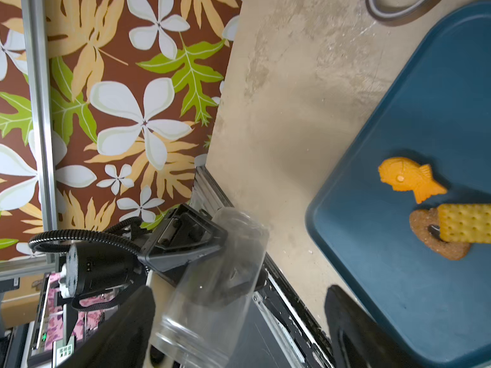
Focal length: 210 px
[request] Does reaching the orange fish mean moving the hand left or right?
1. right
2. left
[reply] 1. right
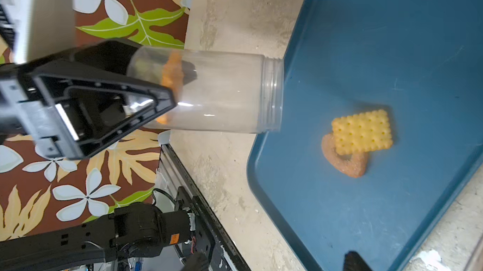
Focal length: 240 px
[request] Does reaching the tray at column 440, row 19 mean moving the hand left or right?
1. right
2. left
[reply] 1. right
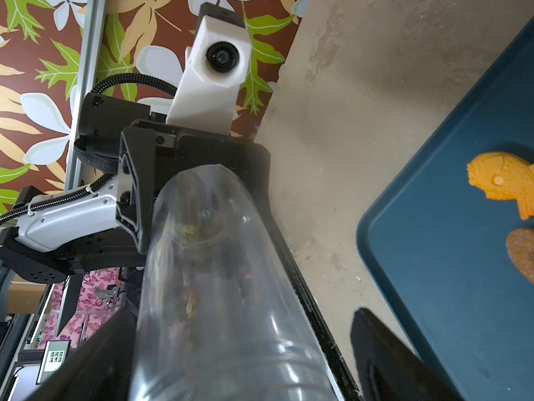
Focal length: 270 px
[request] Does reaching the tray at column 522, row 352 mean moving the hand left or right?
1. left
2. right
[reply] 2. right
